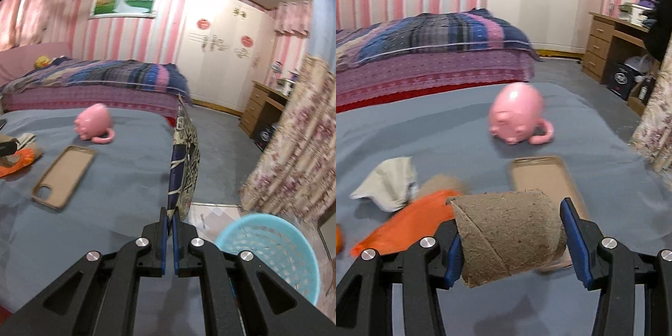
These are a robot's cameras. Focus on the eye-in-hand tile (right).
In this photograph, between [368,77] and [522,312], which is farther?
[368,77]

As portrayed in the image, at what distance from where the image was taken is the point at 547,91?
1.427 feet

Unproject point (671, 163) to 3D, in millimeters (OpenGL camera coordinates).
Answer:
(965, 6, -913)

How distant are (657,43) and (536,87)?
131.2 centimetres

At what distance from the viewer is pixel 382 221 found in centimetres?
20.7

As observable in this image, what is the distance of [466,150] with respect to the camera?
29.8 centimetres

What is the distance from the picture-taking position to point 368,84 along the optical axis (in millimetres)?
931

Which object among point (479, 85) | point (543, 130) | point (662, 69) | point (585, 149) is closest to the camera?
point (585, 149)

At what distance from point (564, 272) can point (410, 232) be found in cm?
15.7

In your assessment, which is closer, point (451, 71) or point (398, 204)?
point (398, 204)

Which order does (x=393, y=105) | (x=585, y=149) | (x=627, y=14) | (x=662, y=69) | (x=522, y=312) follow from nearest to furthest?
(x=522, y=312) → (x=585, y=149) → (x=393, y=105) → (x=662, y=69) → (x=627, y=14)

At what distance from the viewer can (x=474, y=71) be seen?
3.495ft

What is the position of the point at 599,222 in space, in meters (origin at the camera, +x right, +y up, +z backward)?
(0.112, -0.066, -0.223)

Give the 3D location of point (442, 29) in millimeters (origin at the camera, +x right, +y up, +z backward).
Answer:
(-356, 754, -930)

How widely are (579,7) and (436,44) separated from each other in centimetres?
221.7

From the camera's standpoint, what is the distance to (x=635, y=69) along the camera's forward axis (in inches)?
60.16

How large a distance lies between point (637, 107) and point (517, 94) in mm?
1704

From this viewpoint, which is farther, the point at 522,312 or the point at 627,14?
the point at 627,14

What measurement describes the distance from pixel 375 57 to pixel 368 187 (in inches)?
40.53

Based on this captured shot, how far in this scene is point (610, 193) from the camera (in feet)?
0.825

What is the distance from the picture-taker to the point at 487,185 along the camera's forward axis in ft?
0.836

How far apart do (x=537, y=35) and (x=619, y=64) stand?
1.134m

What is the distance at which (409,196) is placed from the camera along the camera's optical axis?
21.4cm
